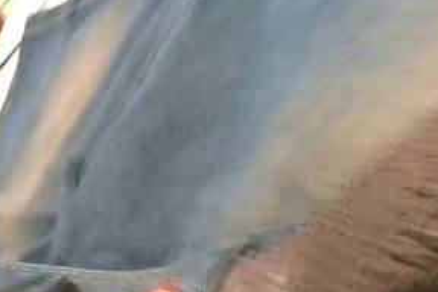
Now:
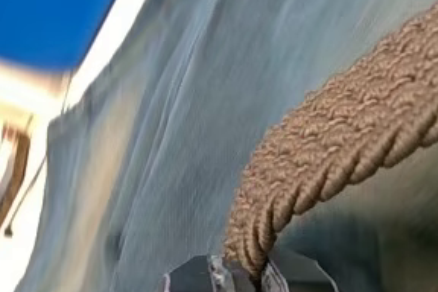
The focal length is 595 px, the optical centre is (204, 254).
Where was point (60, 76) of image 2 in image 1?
out of view
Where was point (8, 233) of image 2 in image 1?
out of view
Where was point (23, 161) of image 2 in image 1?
out of view
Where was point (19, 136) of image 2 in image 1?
out of view
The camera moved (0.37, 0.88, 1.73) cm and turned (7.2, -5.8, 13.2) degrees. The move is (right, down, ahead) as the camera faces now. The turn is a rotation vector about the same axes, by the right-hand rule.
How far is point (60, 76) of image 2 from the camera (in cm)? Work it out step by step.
In image 1: out of view, so can't triangulate
Depth ≈ 65.6 cm
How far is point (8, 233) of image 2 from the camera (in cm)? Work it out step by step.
In image 1: out of view, so can't triangulate
Depth ≈ 72.2 cm
